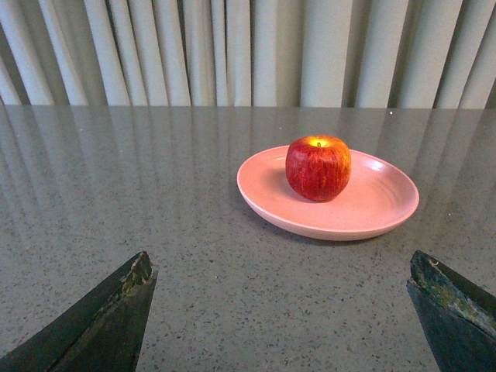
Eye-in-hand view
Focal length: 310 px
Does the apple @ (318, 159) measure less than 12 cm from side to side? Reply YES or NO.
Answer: YES
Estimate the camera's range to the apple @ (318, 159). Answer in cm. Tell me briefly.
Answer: About 30.9 cm.
